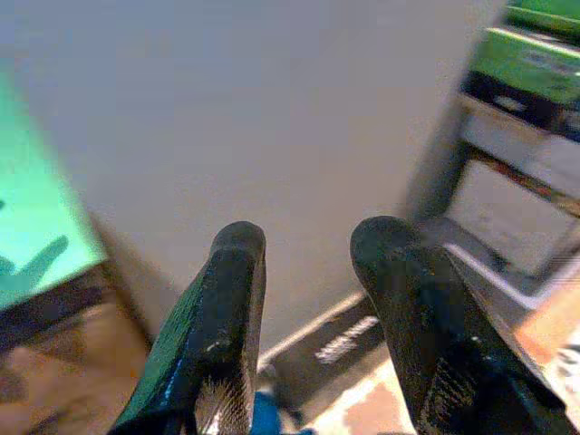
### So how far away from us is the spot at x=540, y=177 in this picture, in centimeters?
That's 52.4 cm.

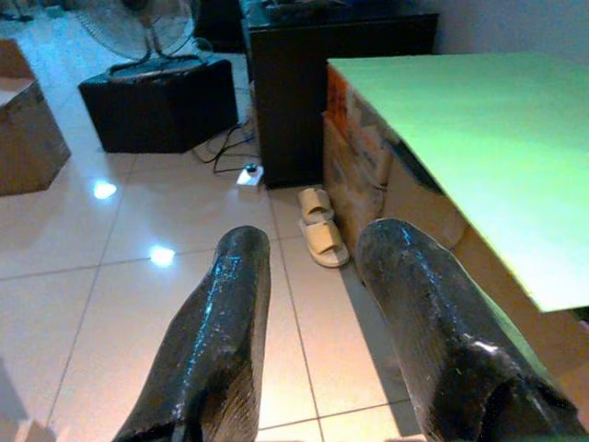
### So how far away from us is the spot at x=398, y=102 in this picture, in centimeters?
That's 51.9 cm.

